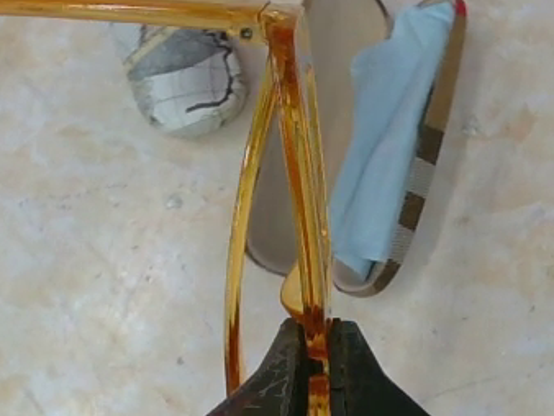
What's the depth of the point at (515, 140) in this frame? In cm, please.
33.5

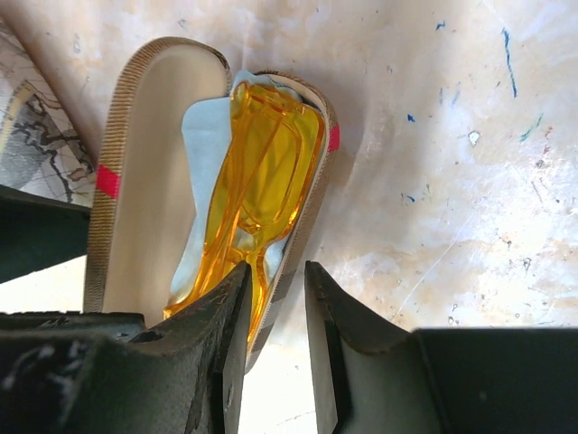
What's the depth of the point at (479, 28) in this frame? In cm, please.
13.0

